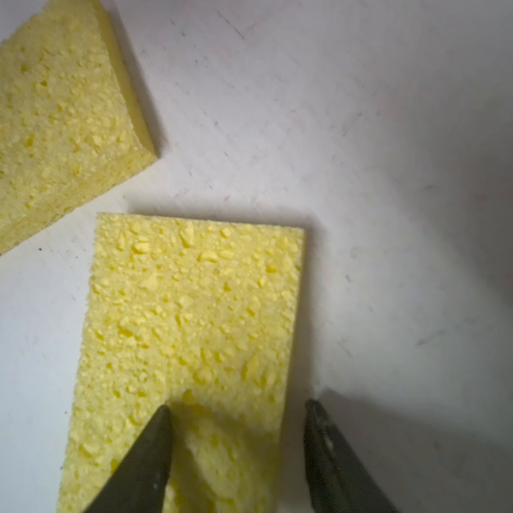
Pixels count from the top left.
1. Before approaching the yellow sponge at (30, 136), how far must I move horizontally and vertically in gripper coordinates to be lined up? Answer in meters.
Left by 0.086 m / up by 0.075 m
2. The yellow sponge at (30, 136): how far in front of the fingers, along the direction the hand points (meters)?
Approx. 0.062 m
